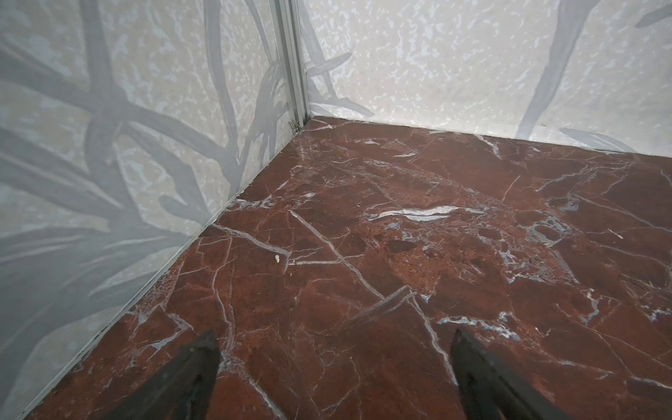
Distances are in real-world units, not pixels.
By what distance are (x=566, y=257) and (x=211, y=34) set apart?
0.445 m

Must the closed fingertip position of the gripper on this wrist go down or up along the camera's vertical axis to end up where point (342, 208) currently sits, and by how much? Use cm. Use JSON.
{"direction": "up", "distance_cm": 5.2}

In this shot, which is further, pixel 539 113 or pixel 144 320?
pixel 539 113

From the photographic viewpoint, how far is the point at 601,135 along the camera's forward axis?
33.9 cm

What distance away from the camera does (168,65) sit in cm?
25.8

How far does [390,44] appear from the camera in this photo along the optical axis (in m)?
0.369

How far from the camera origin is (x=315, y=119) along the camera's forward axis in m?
0.436

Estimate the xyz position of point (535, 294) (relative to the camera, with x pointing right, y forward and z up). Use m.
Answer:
(0.163, 0.191, -0.065)

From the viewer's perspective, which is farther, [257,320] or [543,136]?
[543,136]

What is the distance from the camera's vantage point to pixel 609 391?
0.480 feet

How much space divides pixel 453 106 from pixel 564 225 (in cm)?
23.3

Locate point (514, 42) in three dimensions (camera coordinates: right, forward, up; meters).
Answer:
(0.241, 0.315, 0.208)

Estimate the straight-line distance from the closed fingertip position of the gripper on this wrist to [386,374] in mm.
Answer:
93

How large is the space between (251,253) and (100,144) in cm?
16.7

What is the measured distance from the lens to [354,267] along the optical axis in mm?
219

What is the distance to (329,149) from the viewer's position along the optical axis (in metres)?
0.362

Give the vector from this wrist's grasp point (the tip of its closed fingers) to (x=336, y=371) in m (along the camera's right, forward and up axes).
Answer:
(0.002, 0.070, -0.055)

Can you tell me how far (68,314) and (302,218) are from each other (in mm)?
233

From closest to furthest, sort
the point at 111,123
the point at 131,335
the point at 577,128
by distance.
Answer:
the point at 131,335, the point at 111,123, the point at 577,128

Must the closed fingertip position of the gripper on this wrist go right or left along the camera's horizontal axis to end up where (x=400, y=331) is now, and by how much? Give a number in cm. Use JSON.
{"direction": "right", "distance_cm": 5.1}

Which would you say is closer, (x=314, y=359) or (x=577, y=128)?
(x=314, y=359)

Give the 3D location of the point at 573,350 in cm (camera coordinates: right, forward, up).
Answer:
(16.5, 16.2, -9.1)

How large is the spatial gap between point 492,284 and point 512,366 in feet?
0.190

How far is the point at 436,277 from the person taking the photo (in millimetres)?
207

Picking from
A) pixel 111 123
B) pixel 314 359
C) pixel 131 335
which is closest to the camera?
pixel 314 359

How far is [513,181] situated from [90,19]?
1.457 feet

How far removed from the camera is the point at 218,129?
33.3 centimetres
